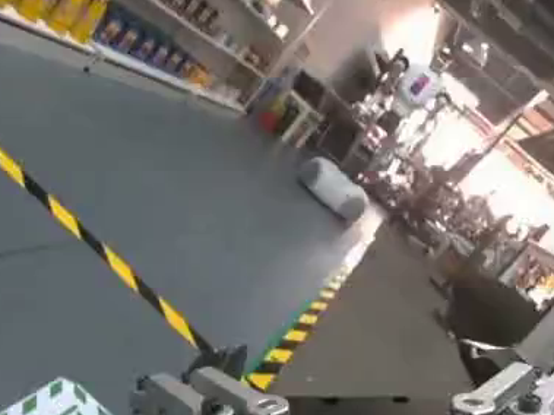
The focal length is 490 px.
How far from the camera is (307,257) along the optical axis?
2.489 metres

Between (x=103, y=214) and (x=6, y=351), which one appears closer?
(x=6, y=351)

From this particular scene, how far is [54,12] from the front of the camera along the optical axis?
2.122 meters

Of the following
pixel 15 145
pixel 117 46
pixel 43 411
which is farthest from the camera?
pixel 117 46

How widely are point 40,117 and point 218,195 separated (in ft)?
2.783

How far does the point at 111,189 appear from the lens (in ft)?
5.178

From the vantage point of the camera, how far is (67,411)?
77.5 cm

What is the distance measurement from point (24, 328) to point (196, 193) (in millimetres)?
1296

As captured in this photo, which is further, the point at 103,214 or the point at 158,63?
the point at 158,63

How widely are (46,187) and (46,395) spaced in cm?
67.7

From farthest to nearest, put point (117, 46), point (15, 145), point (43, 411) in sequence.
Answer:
1. point (117, 46)
2. point (15, 145)
3. point (43, 411)

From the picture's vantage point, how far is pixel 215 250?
1.746 m

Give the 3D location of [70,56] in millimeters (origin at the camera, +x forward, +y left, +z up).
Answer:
(2315, 907, 667)

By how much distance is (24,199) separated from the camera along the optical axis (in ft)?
3.946

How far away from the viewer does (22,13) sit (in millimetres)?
2016

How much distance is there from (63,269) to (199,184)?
1208mm

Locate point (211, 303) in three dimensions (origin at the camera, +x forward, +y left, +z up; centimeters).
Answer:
(138.6, 18.2, -27.2)

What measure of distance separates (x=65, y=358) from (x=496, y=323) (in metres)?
0.723

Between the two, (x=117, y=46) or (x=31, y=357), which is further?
(x=117, y=46)

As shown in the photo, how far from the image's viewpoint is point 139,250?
137.0cm

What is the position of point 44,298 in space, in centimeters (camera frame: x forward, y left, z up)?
(95.7, 43.5, -17.4)

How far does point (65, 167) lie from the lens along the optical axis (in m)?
1.485

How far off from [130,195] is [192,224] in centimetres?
24.9
